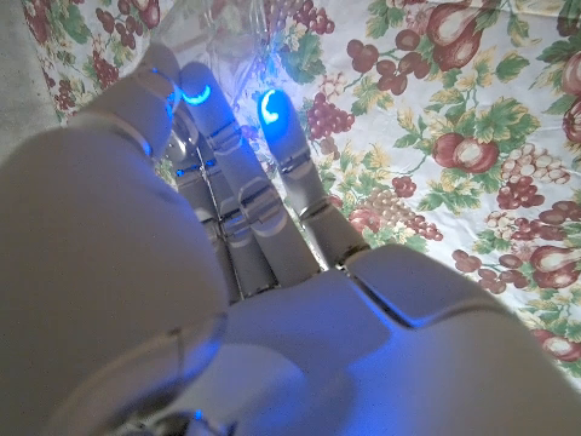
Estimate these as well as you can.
> How far does the surface at column 539, row 307 sit from the surface at column 576, row 119 (centimeters)?
33.0 cm
> How far does the surface at column 484, row 199 sit from the surface at column 441, row 58 (centimeters)?
24.3 cm
> How far does the surface at column 508, row 277 sit from the surface at column 437, row 132 (centimeters)?
30.9 cm
